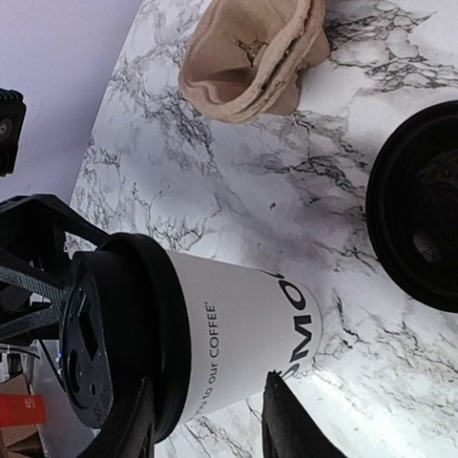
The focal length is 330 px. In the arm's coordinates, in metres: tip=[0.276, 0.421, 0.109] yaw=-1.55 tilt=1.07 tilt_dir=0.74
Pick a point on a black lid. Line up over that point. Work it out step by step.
Black lid: pixel (443, 209)
Spot straight below the gripper: (348, 354)
Gap right in the picture ≈ 0.060 m
Gap up in the picture ≈ 0.065 m
Picture right, in the arm's axes = (cos(yaw), sin(yaw)) = (cos(-1.55), sin(-1.55)) = (0.021, -1.000)
Picture up, in the arm's axes = (-sin(yaw), cos(yaw)) = (1.000, 0.021)
Move = gap right × picture right + gap up × picture up = 0.060 × (0.021, -1.000) + 0.065 × (1.000, 0.021) = (0.066, -0.059) m
Target = tip + move = (0.276, 0.421) + (0.066, -0.059) = (0.342, 0.362) m
Length of the move = √(0.066² + (-0.059)²) = 0.089 m
Already lined up (within 0.02 m)? 0.089 ≥ 0.02, so no
